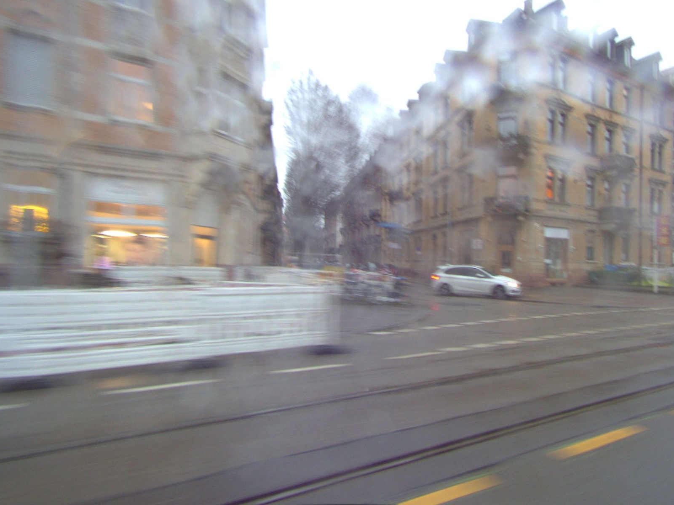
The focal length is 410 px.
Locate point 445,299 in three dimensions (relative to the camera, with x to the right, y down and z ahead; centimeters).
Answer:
(555, 233, 2111)

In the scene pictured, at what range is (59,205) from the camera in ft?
45.9

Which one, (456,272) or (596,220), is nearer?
(456,272)

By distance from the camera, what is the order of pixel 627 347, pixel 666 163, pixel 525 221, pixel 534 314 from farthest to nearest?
pixel 666 163 → pixel 525 221 → pixel 534 314 → pixel 627 347

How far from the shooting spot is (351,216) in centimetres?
1614

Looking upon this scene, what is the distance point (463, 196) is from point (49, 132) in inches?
938

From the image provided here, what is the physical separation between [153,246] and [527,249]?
2351 cm

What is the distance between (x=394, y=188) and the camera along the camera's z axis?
4588 cm

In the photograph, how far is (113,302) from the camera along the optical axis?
221 inches

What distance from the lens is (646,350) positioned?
739 centimetres

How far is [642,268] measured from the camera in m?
26.6

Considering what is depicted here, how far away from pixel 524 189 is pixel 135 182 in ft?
70.6

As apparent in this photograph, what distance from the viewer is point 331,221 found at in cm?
1700

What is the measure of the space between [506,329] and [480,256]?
58.4 ft

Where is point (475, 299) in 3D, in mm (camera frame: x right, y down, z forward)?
(6871, 2205, 20267)

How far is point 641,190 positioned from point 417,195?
58.9ft

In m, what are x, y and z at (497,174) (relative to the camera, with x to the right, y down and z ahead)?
(10.32, -4.81, 26.37)

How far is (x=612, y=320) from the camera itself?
37.1ft

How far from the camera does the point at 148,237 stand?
714 centimetres

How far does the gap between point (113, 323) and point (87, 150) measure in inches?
389

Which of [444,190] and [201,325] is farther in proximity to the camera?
[444,190]

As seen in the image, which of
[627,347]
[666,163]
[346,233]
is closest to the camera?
[627,347]
